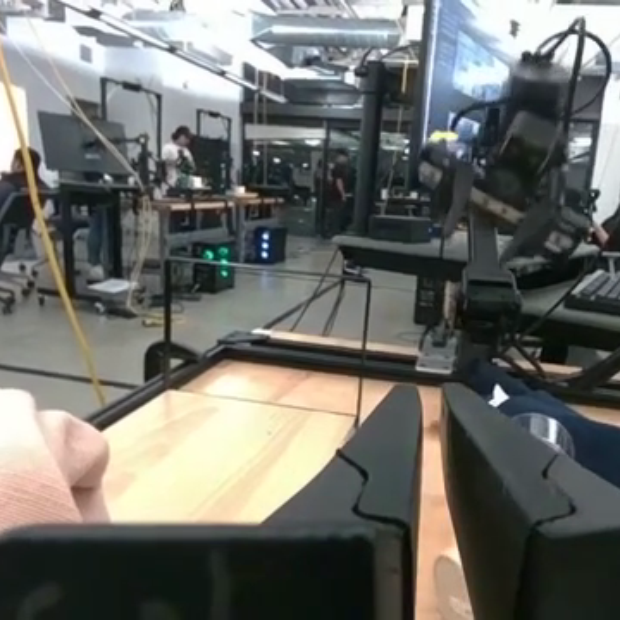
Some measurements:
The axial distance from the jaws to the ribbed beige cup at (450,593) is 17 cm.
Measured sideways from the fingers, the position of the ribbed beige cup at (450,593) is 3 cm to the right.
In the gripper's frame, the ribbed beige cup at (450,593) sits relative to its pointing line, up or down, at 22 cm down.
